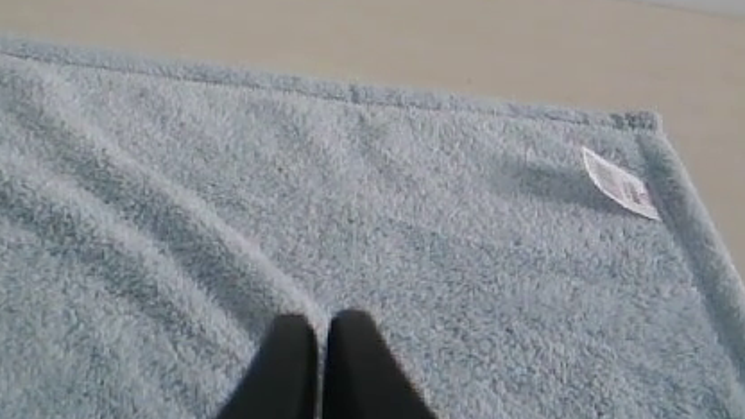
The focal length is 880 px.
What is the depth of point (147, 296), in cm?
35.7
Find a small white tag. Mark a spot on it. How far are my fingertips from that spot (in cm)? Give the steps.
Where the fingertips would meet: at (326, 373), depth ≈ 12.0 cm
Small white tag: at (613, 181), depth ≈ 46.0 cm
Ahead = object depth − fingertip depth = 46.0 − 12.0 = 34.0 cm
Right of the fingertips ≈ 14.8 cm
Down from the fingertips ≈ -1.0 cm
Straight-line distance = √(ahead² + right² + down²) = √(34.0² + 14.8² + (-1.0)²) = 37.1 cm
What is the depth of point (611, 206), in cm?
44.5
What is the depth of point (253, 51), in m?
0.529
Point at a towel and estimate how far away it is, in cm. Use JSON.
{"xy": [36, 247], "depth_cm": 37.1}
